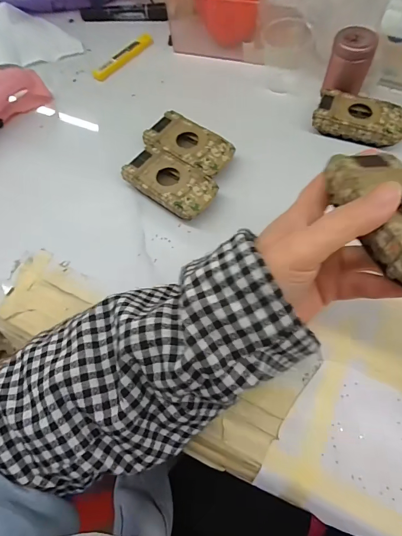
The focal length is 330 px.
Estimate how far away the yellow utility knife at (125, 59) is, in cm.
45.5
